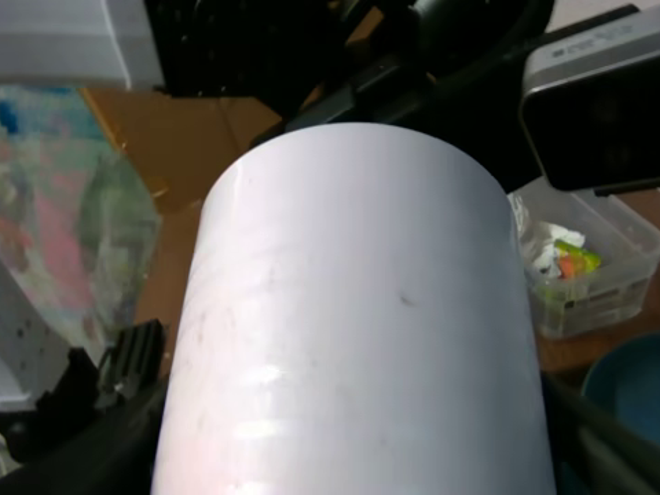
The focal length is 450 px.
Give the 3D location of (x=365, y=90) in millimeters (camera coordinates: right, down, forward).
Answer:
(10, -46, 130)

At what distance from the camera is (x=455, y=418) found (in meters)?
0.061

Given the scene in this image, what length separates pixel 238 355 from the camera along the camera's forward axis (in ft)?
0.223

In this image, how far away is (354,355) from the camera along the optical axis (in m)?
0.064

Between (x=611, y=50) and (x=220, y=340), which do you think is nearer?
(x=220, y=340)

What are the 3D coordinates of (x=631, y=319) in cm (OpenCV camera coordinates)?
(32.5, 7.8, 46.6)

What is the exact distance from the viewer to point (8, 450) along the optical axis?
403 millimetres

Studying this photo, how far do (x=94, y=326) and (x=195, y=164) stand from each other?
1.643ft

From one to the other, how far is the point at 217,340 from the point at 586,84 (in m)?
0.109

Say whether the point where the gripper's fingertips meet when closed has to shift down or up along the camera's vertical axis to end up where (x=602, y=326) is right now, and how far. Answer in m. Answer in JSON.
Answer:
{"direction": "down", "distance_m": 0.050}

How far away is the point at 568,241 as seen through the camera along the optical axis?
53.5 centimetres

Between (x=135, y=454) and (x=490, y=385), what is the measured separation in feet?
0.181

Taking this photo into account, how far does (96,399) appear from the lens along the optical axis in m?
0.497

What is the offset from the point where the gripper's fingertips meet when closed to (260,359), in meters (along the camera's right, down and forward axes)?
(-0.013, -0.018, -0.029)

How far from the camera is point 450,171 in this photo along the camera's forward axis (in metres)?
0.086

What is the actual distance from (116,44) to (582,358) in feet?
1.573

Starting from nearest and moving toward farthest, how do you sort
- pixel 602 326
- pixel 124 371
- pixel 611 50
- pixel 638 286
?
1. pixel 611 50
2. pixel 638 286
3. pixel 602 326
4. pixel 124 371

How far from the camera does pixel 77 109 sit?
829mm

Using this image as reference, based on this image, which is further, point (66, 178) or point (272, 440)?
point (66, 178)

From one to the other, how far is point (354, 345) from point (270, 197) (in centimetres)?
3.2

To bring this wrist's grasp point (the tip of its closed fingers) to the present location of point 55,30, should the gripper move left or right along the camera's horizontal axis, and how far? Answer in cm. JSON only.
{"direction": "left", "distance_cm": 11.5}

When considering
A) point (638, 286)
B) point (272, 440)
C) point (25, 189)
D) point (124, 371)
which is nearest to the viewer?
point (272, 440)

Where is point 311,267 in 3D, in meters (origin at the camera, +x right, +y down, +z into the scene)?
(-0.003, 0.003, 0.071)

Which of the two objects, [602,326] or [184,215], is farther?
[184,215]

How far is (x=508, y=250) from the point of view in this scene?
3.45 inches

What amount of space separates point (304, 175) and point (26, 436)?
44.4 centimetres

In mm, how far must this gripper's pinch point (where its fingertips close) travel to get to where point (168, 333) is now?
615
